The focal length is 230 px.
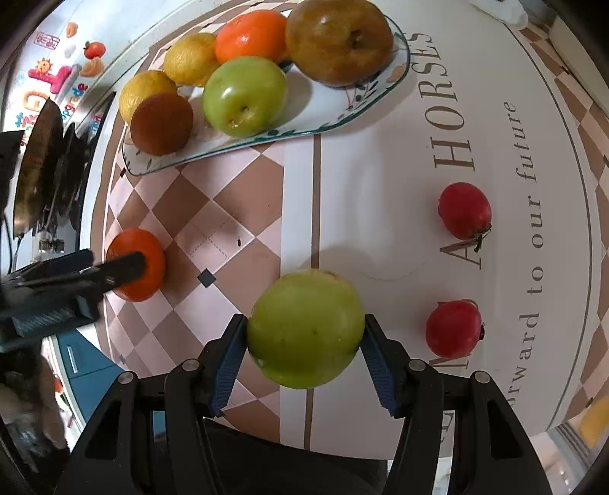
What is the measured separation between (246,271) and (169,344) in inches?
4.56

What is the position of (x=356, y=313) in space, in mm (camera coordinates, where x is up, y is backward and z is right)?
(-23, -96, 23)

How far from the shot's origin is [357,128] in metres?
0.13

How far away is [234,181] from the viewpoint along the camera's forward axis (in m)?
0.16

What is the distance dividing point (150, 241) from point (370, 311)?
0.17m

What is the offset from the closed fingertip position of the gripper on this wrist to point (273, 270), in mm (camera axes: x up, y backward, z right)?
(29, -20, -20)

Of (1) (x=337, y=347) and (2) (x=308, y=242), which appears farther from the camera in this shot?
(2) (x=308, y=242)

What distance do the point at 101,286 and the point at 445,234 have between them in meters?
0.19

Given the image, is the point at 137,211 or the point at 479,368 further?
the point at 137,211

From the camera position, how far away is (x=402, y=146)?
12.4 centimetres

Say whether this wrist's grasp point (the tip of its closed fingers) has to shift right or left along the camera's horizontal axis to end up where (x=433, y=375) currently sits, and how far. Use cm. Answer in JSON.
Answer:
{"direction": "right", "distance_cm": 4.4}

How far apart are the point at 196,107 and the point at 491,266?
0.860 ft

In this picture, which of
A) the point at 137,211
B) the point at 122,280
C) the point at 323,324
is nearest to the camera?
the point at 323,324

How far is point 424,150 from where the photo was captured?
0.391ft

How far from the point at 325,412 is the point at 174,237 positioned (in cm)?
18.2

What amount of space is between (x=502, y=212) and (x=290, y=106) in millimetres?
155

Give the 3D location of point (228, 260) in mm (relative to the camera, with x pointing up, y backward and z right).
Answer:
(-1, -160, -52)

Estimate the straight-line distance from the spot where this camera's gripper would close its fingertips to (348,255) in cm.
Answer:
4.6

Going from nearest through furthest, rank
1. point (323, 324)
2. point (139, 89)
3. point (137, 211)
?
point (323, 324) < point (139, 89) < point (137, 211)

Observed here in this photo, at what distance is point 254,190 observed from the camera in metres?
0.15

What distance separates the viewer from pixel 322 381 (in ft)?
0.30

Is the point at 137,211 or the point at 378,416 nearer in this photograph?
the point at 378,416

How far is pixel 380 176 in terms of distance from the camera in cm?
12.8

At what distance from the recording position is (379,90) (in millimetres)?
103

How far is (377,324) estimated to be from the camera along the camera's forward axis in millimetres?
101

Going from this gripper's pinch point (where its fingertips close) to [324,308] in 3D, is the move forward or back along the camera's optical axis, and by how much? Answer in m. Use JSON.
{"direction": "back", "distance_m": 0.039}

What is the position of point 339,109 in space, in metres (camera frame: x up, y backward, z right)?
(0.091, -0.122, 0.022)
